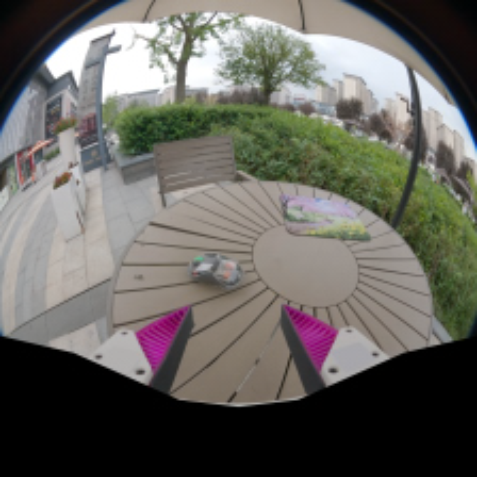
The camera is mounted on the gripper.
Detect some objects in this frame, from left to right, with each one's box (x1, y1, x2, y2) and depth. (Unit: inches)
1. brown slatted chair: [153, 136, 253, 207], 39.5 in
2. toy car: [190, 253, 243, 287], 12.6 in
3. colorful floral placemat: [281, 194, 371, 241], 20.2 in
4. green tree: [336, 98, 364, 121], 143.9 in

